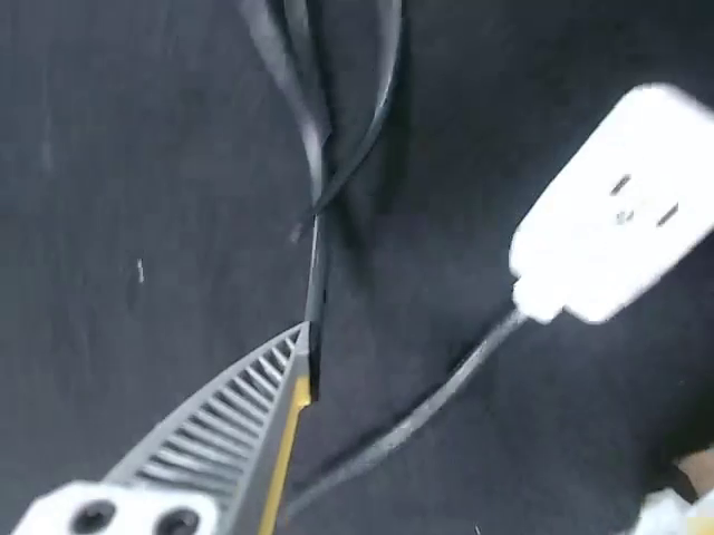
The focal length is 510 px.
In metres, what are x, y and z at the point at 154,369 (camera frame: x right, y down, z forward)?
(-0.074, 0.042, 0.197)

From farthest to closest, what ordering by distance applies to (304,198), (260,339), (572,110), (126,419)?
(126,419)
(260,339)
(304,198)
(572,110)

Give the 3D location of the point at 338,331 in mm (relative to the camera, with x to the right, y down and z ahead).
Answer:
(-2, 23, 168)

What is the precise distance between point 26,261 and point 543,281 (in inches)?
7.46

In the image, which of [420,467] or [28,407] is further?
[28,407]

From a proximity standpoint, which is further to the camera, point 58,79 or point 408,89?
point 58,79

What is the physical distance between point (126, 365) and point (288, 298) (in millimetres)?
79

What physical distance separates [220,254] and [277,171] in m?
0.037

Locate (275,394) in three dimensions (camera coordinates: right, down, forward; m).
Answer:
(-0.014, 0.027, 0.102)

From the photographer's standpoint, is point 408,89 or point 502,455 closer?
point 408,89

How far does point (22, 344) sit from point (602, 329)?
0.220m

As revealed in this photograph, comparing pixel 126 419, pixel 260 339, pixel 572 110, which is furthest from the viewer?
pixel 126 419

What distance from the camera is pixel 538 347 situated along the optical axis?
5.87 inches

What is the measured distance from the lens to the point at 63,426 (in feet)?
0.729

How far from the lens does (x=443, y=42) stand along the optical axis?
0.133 m

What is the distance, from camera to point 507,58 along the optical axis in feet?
0.426

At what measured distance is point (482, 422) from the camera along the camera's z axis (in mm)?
161

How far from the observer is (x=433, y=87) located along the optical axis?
0.137 m

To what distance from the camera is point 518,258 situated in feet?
0.460

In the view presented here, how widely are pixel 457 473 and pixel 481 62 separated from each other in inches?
5.01

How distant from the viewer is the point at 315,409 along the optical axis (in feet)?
0.591

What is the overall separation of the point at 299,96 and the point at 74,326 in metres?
0.132

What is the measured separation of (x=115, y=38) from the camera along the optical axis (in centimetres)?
16.1
